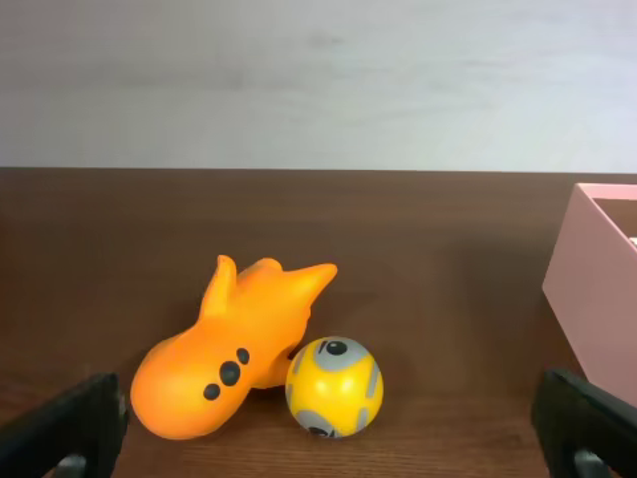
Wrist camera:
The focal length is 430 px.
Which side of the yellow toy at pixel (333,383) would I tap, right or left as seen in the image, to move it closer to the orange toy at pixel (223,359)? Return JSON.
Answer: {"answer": "right"}
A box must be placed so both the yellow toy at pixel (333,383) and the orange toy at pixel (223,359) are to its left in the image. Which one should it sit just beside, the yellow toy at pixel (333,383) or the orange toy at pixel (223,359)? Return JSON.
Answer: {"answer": "the yellow toy"}
